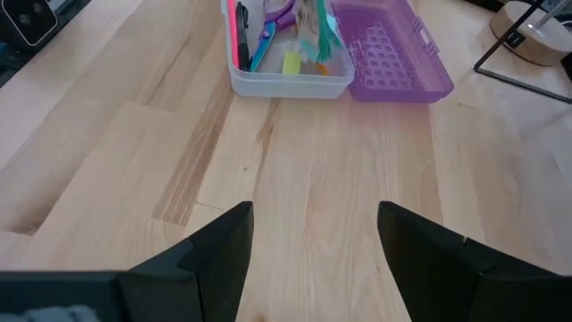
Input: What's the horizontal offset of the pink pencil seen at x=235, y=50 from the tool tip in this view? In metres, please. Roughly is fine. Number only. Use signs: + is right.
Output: -0.07
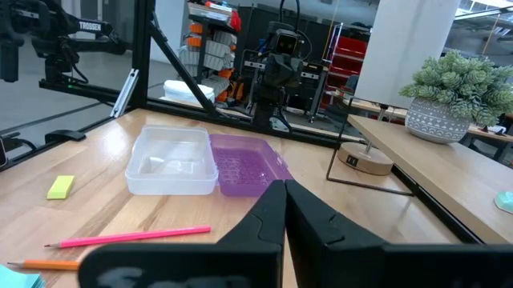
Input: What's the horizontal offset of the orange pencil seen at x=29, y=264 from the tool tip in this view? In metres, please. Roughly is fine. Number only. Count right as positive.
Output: -0.22
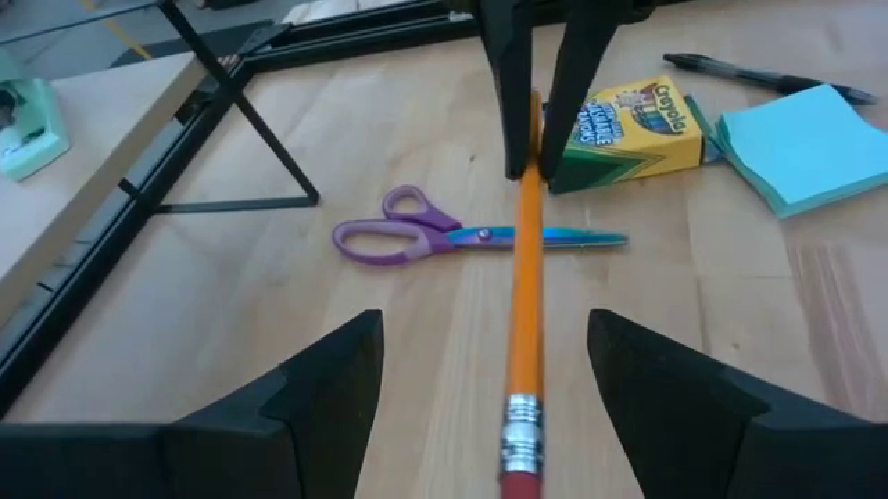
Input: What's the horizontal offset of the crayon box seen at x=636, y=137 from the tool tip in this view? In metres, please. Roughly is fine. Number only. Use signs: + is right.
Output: 0.11
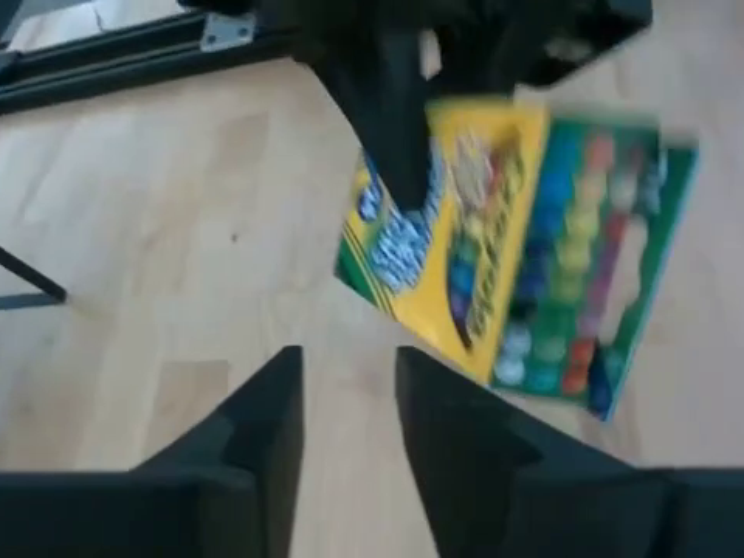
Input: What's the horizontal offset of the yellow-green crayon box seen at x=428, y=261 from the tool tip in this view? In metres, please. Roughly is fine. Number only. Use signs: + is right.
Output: 0.03
